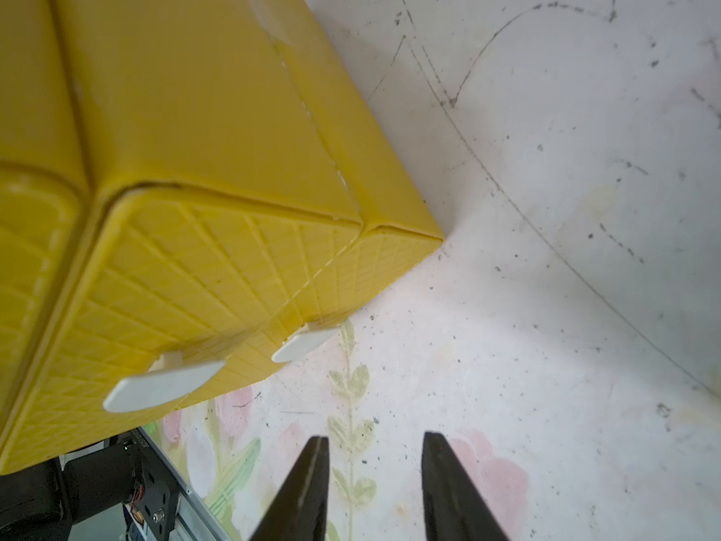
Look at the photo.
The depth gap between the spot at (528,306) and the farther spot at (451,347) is 0.02 m.
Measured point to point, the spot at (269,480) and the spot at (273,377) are 0.08 m apart.
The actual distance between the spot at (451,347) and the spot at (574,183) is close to 0.10 m.
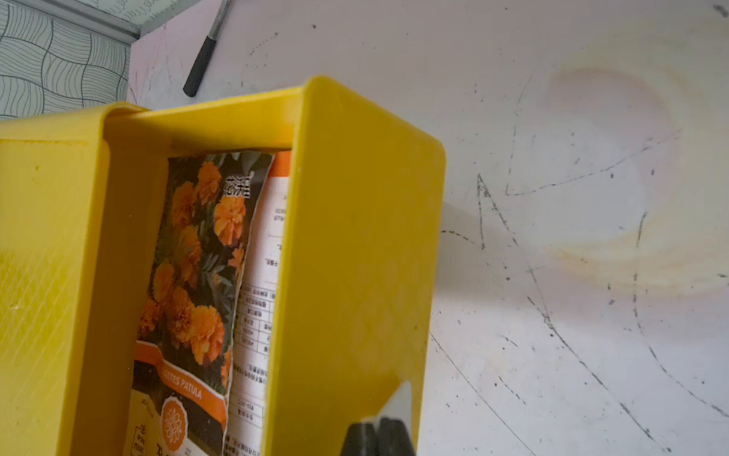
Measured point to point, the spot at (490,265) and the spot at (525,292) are 0.03 m apart.
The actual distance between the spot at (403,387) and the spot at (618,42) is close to 0.24 m.
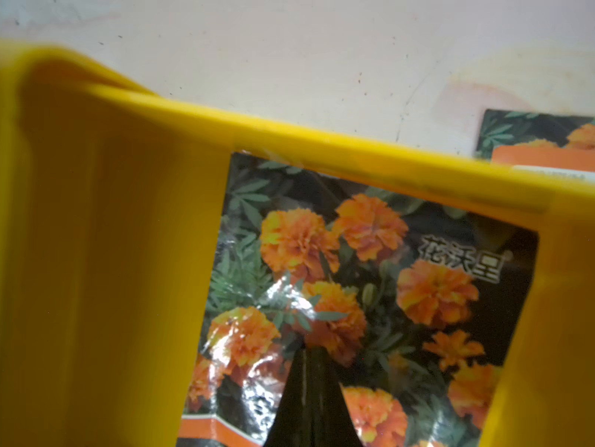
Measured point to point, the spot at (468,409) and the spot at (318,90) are 0.18 m apart.
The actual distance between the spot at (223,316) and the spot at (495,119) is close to 0.18 m.
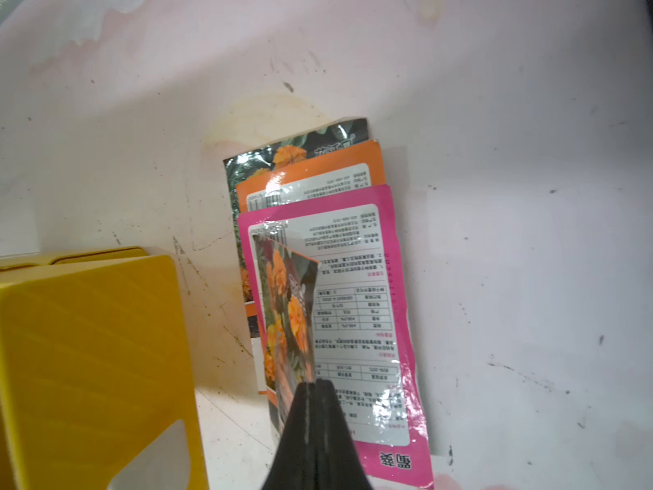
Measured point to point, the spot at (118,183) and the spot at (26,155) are 0.17 m apart.
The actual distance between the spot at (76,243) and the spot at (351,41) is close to 0.34 m.
